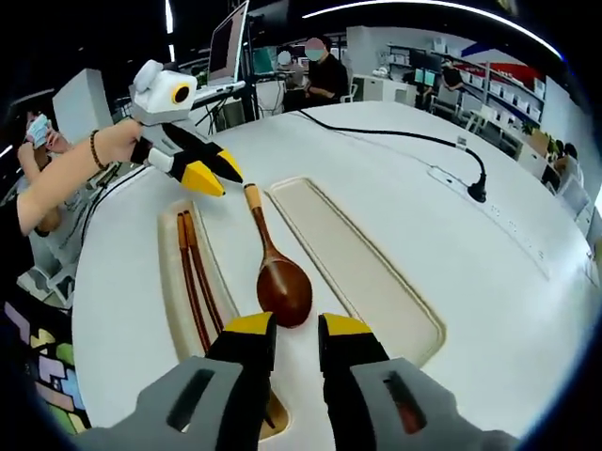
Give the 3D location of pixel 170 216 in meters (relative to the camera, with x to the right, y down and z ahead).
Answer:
(-0.158, -0.010, 0.208)

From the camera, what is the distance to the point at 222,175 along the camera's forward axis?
0.229 meters

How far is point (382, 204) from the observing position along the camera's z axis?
0.216 metres

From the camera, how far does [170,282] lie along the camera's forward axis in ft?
0.512

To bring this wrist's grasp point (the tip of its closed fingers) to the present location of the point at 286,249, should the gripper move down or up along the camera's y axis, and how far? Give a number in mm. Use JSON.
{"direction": "up", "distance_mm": 33}

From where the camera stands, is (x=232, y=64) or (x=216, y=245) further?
(x=232, y=64)

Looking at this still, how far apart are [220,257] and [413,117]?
27.70 inches

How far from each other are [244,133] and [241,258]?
35.6 centimetres

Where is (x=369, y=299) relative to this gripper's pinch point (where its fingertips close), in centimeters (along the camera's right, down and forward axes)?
(4.3, 0.2, 1.1)

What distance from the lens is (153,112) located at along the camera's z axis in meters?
0.150

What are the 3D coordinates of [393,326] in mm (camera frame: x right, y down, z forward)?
(70, 75, 121)

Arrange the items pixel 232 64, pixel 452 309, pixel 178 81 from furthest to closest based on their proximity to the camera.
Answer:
1. pixel 232 64
2. pixel 178 81
3. pixel 452 309

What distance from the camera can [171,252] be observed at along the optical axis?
18.2 centimetres

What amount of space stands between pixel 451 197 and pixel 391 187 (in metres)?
0.098

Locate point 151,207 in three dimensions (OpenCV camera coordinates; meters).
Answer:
(-0.229, -0.028, 0.246)

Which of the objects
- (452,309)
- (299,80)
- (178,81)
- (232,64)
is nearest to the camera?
(452,309)

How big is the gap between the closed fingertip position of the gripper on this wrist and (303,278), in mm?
22

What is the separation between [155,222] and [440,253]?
345mm

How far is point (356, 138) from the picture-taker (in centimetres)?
36.0

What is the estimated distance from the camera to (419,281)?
0.144 metres

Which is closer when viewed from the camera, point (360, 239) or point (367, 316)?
point (367, 316)

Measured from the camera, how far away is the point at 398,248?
0.560ft

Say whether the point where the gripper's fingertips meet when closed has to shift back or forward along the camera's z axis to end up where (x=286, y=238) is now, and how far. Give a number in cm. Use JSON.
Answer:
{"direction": "forward", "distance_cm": 6.2}

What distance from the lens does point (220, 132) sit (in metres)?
0.451

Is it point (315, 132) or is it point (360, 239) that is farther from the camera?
point (315, 132)

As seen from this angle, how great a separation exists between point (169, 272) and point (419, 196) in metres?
0.304

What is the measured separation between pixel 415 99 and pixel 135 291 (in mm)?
4145
